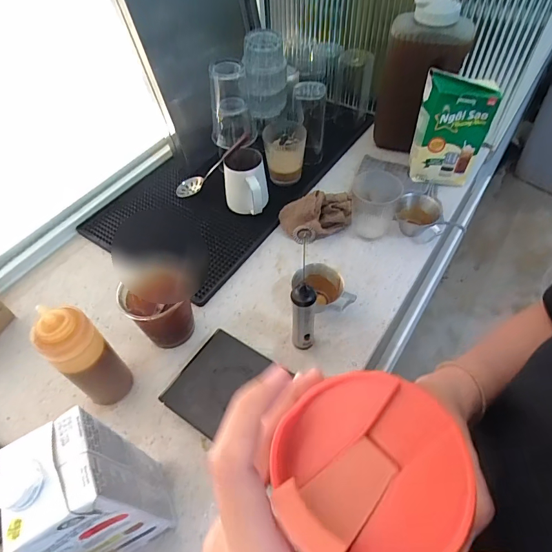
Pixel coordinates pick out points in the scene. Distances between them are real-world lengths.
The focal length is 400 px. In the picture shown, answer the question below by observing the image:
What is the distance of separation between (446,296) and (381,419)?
1305mm

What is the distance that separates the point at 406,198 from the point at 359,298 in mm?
195

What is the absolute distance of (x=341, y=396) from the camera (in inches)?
7.06

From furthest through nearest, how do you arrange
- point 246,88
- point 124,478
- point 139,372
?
point 246,88
point 139,372
point 124,478

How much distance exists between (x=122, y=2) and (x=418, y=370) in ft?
4.299

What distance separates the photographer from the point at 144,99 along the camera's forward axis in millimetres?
702

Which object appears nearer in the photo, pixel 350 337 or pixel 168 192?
pixel 350 337

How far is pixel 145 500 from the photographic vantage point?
1.182ft

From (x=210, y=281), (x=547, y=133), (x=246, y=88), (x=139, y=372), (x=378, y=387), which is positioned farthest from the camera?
(x=547, y=133)

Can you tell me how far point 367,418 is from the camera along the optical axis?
6.84 inches

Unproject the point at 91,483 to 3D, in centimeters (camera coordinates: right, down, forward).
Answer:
(-12.8, 14.5, 27.9)

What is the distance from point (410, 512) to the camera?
5.91 inches

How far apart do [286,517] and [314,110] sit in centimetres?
82.7

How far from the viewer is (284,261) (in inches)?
25.31

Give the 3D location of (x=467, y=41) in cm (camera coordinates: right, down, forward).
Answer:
(31.2, -38.3, 65.4)

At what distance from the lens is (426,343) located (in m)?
1.396

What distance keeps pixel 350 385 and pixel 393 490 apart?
0.143ft

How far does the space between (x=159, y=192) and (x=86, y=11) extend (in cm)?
29.6

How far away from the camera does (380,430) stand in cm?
17.0

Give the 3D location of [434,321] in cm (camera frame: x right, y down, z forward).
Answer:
(54.2, 15.7, 137.4)

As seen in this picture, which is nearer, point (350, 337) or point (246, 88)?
point (350, 337)

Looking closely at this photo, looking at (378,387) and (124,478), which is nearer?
(378,387)

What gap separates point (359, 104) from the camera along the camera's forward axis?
32.52 inches
